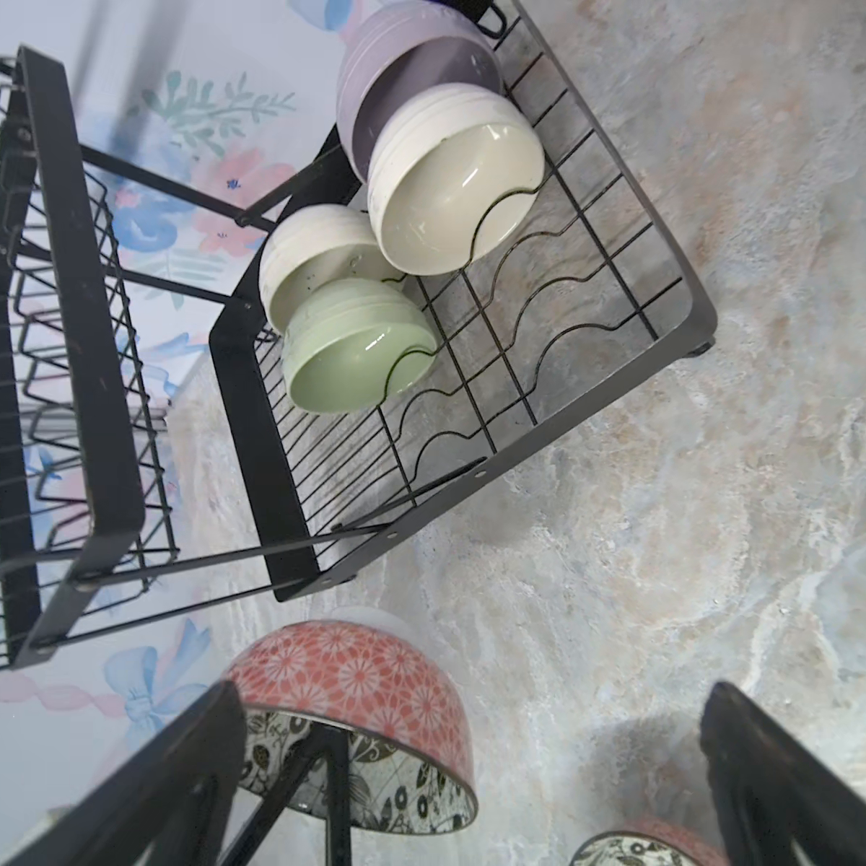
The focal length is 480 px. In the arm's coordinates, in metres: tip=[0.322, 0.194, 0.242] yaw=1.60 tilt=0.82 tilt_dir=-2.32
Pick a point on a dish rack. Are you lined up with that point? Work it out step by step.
Dish rack: at (583, 304)
Spot straight below the gripper: (727, 554)
Offset right in the picture ≈ -0.085 m
Offset up in the picture ≈ 0.153 m
Picture right, in the arm's axes = (cos(yaw), sin(yaw)) = (cos(1.60), sin(1.60)) = (-0.029, 1.000)
Picture up, in the arm's axes = (-sin(yaw), cos(yaw)) = (-1.000, -0.029)
Move = offset right * picture right + offset up * picture up = -0.085 * (-0.029, 1.000) + 0.153 * (-1.000, -0.029) = (-0.151, -0.089) m
New position = tip + move = (0.322, 0.194) + (-0.151, -0.089) = (0.171, 0.105) m
Distance to move = sqrt((-0.151)^2 + (-0.089)^2) = 0.175 m
Lined up (within 0.02 m)? 0.175 >= 0.02, so no
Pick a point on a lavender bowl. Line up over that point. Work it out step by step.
Lavender bowl: at (419, 46)
Spot straight below the gripper: (727, 554)
Offset right in the picture ≈ -0.138 m
Offset up in the picture ≈ 0.282 m
Picture right, in the arm's axes = (cos(yaw), sin(yaw)) = (cos(1.60), sin(1.60)) = (-0.029, 1.000)
Picture up, in the arm's axes = (-sin(yaw), cos(yaw)) = (-1.000, -0.029)
Move = offset right * picture right + offset up * picture up = -0.138 * (-0.029, 1.000) + 0.282 * (-1.000, -0.029) = (-0.278, -0.146) m
New position = tip + move = (0.322, 0.194) + (-0.278, -0.146) = (0.044, 0.048) m
Distance to move = sqrt((-0.278)^2 + (-0.146)^2) = 0.314 m
Lined up to begin with (within 0.02 m)? 0.314 >= 0.02, so no
